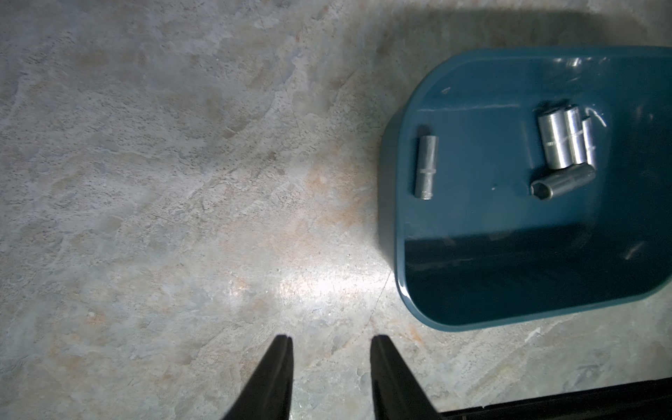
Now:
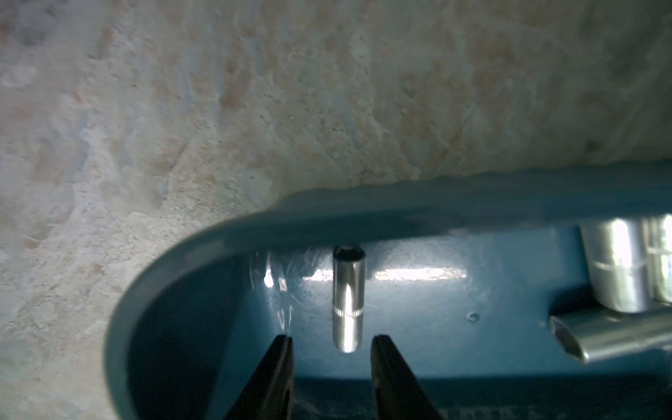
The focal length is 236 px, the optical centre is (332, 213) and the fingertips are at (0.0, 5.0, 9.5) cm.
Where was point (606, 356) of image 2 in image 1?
[560, 192]
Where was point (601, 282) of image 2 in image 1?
[550, 155]
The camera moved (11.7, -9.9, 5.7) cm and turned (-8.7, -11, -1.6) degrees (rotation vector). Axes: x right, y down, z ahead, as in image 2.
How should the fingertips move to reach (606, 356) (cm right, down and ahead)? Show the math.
In image 1: (560, 192)
Lens distortion: small
Without the rotation = (560, 192) rotated by (8.7, 11, 1.6) degrees = (680, 154)
Disparity in y = 154 − 356 = -202 px
Pixels from centre = 154 − 213 = -59 px
Depth = (focal length × move down − pixels from centre × move ahead) / disparity = (236 × (-9.9) − (-59) × 5.7) / (-202) = (-2336.4 − (-336.3)) / (-202) = -2000.1 / (-202) = 9.9 cm
Right of the camera ≈ 11.6 cm
Down from the camera ≈ 5.6 cm
From the fingertips = (right, down, depth) − fingertips = (11.6, 5.6, 9.9) − (0.0, 5.0, 9.5) = (11.6, 0.6, 0.4) cm
Between the fingers? no
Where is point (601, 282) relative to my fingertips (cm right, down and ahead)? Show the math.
In image 1: (550, 155)
Lens distortion: small
Without the rotation = (550, 155) rotated by (8.7, 11, 1.6) degrees = (675, 104)
Disparity in y = 104 − 282 = -178 px
Pixels from centre = 104 − 213 = -109 px
Depth = (focal length × move down − pixels from centre × move ahead) / disparity = (236 × (-9.9) − (-109) × 5.7) / (-178) = (-2336.4 − (-621.3)) / (-178) = -1715.1 / (-178) = 9.6 cm
Right of the camera ≈ 11.0 cm
Down from the camera ≈ 2.7 cm
From the fingertips = (right, down, depth) − fingertips = (11.0, 2.7, 9.6) − (0.0, 5.0, 9.5) = (11.0, -2.3, 0.1) cm
Between the fingers? no
